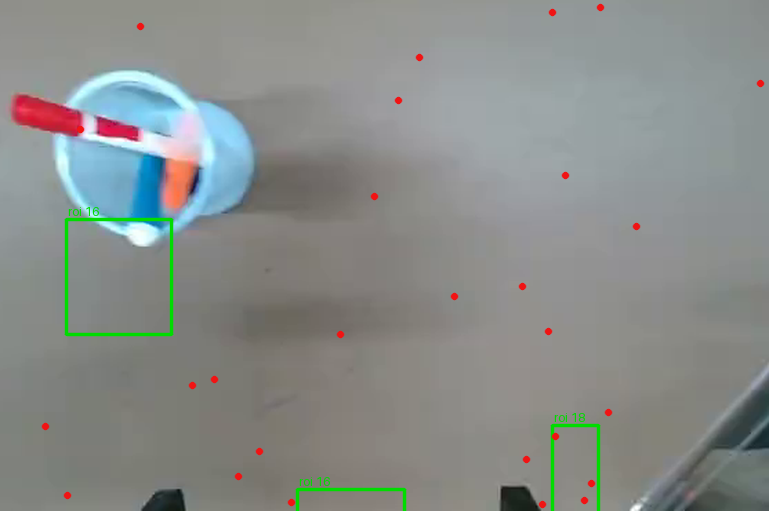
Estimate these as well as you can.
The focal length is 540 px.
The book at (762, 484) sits 371 millimeters from the camera.
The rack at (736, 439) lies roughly 376 millimeters from the fingertips.
